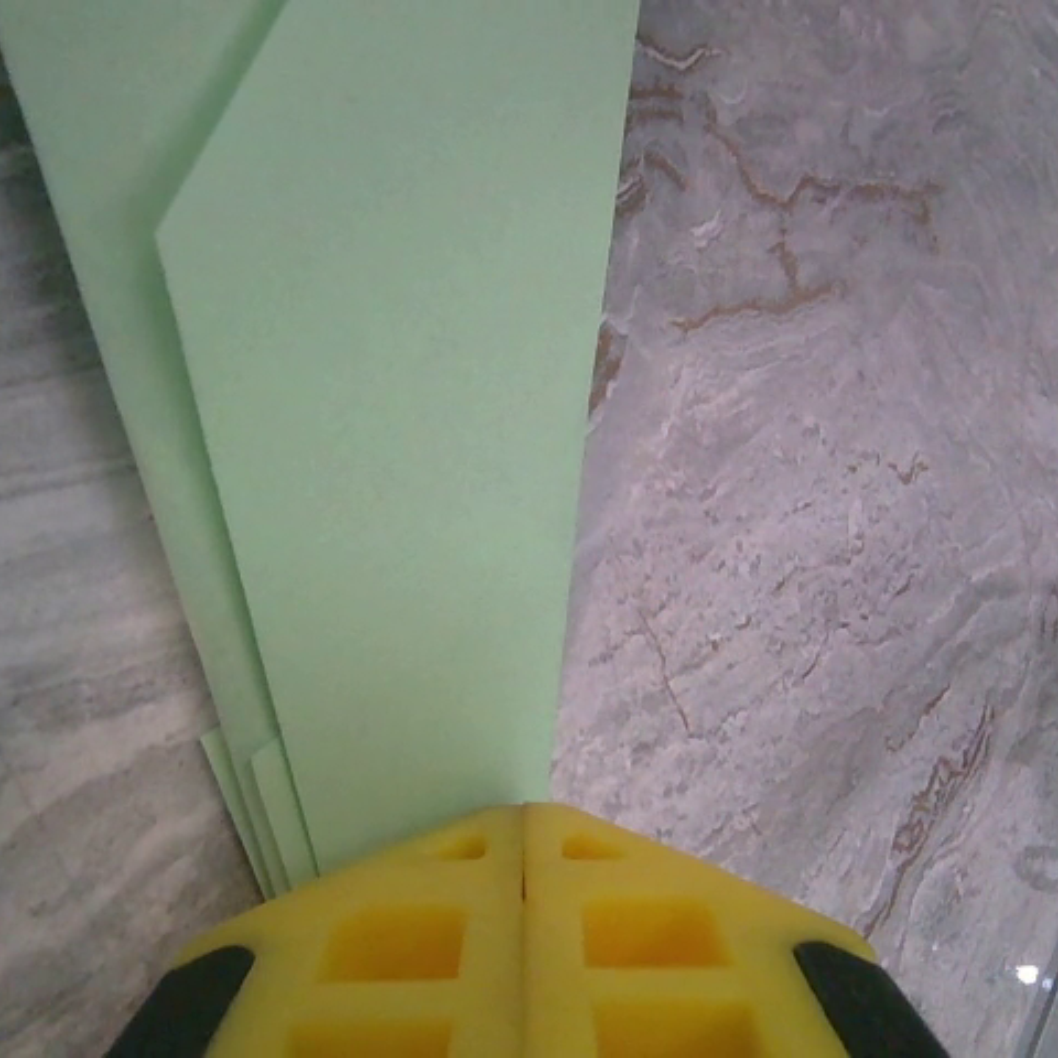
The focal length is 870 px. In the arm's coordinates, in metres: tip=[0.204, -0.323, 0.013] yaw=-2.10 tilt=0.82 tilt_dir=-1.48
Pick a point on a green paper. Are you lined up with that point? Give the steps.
Green paper: pixel (404, 439)
Spot straight below the gripper: (490, 845)
Offset right in the image ≈ -0.018 m
Offset up in the image ≈ 0.043 m
Image right, in the arm's axes = (cos(yaw), sin(yaw)) = (cos(-2.10), sin(-2.10)) = (-0.505, -0.863)
Image up, in the arm's axes = (-sin(yaw), cos(yaw)) = (0.863, -0.505)
Move = offset right × image right + offset up × image up = -0.018 × (-0.505, -0.863) + 0.043 × (0.863, -0.505) = (0.046, -0.006) m
New position = tip + move = (0.204, -0.323) + (0.046, -0.006) = (0.250, -0.329) m
Distance to move = √(0.046² + (-0.006)²) = 0.046 m
Lined up (within 0.02 m)? 0.046 ≥ 0.02, so no
